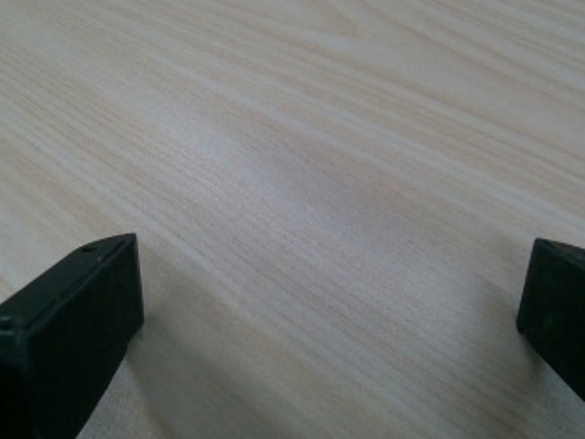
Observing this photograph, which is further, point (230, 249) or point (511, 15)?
point (511, 15)

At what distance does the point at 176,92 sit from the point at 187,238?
0.172ft

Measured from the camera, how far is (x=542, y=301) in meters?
0.079

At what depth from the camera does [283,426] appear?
0.087 metres

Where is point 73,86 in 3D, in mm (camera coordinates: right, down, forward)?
(-72, -43, 131)

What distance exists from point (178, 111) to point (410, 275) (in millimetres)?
85

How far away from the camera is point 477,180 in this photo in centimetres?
11.6

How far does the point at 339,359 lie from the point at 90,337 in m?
0.053

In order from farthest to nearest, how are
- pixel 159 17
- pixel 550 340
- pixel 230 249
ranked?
pixel 159 17
pixel 230 249
pixel 550 340

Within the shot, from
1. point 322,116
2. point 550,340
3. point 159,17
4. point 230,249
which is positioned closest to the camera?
point 550,340

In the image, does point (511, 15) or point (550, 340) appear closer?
point (550, 340)

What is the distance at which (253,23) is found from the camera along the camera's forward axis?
0.146 m

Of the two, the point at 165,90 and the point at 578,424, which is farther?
the point at 165,90

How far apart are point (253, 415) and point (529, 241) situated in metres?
0.083

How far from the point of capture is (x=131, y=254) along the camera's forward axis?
8.1cm

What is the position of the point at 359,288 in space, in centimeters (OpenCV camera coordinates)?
(1.7, 1.7, 10.1)

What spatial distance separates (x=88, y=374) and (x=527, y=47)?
16.2 cm

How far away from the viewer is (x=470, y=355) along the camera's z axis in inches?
3.70

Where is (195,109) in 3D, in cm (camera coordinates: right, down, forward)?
(-3.1, -3.5, 12.7)

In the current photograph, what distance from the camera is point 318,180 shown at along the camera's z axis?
11.6 centimetres

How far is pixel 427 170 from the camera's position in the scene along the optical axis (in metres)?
0.118

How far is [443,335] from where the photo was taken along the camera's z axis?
96mm

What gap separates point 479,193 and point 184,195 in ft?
0.272
